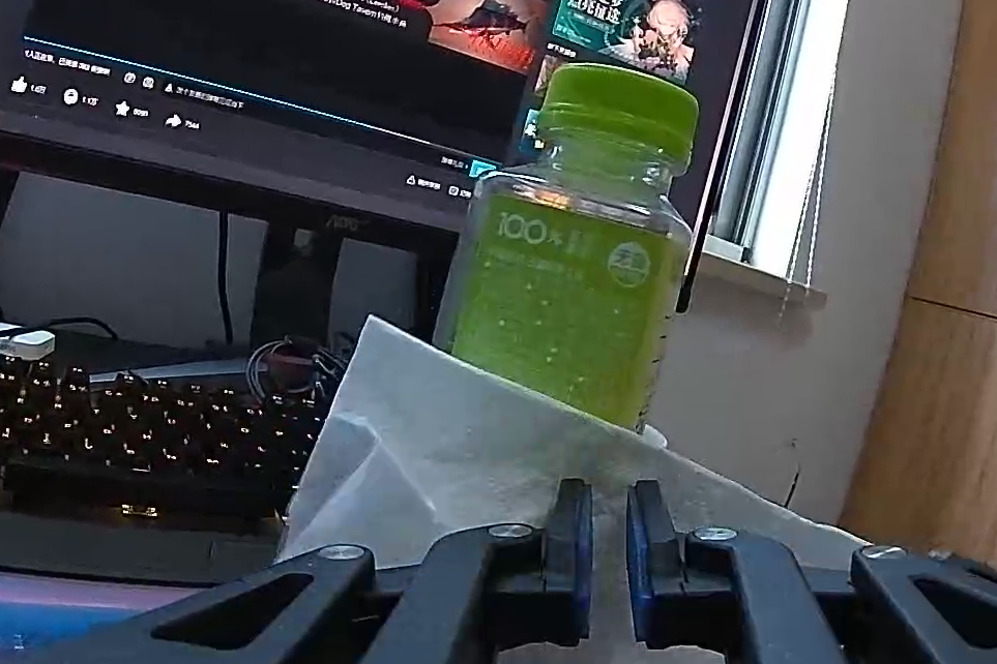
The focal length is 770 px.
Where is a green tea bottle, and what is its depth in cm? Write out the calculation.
Pixel: (570, 262)
Opposite edges: (472, 203), (685, 264)
Size in the image = sqrt((685 - 472)**2 + (264 - 203)**2) = 222 px
Physical size ~ 5.1 cm
Depth = focal length * physical size / size in the image = 770 * 5.1 / 222 = 17.7 cm
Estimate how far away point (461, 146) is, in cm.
52.8
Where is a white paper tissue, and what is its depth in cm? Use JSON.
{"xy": [496, 457], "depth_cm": 13.9}
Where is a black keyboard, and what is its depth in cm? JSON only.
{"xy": [6, 462], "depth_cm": 21.2}
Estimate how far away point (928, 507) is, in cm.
122.7
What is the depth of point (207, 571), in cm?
24.6
